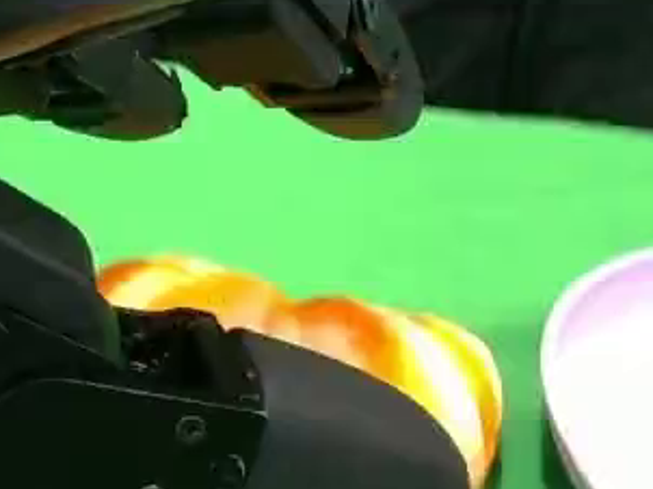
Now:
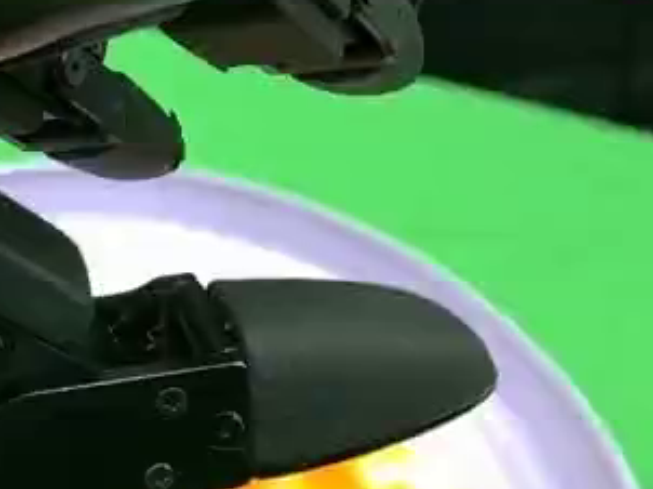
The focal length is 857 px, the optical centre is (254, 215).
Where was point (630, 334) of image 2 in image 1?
out of view
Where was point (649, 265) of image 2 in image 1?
out of view
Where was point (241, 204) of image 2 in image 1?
out of view
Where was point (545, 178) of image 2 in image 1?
out of view
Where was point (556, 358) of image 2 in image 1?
out of view
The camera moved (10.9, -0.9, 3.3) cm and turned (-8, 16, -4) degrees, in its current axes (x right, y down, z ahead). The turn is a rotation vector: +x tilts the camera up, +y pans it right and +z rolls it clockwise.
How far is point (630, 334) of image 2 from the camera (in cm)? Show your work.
Match in image 1: out of view, so can't triangulate
Depth by eye ≈ 29.6 cm
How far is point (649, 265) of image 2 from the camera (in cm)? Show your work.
Match in image 1: out of view, so can't triangulate
Depth by eye ≈ 34.9 cm
